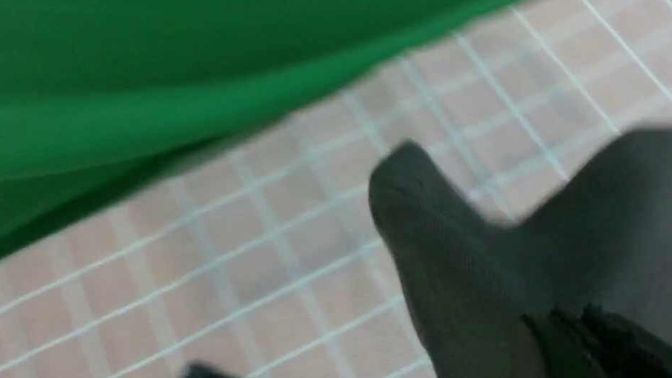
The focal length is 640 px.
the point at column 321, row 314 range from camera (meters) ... 0.40
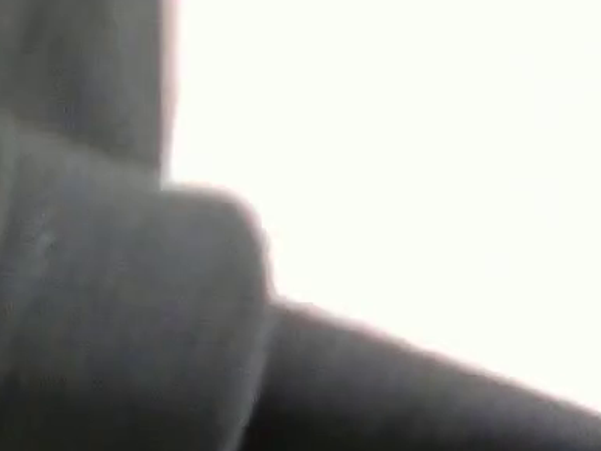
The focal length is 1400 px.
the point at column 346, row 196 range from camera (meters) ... 0.42
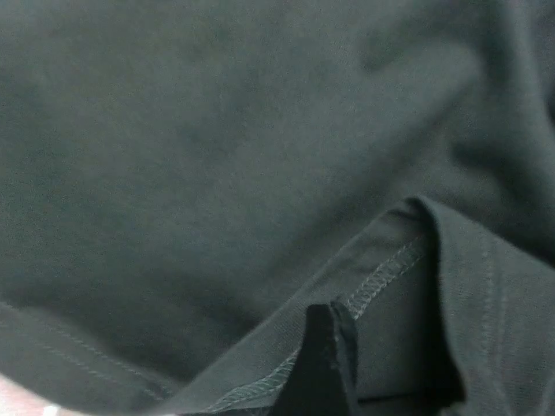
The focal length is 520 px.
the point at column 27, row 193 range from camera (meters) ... 0.18
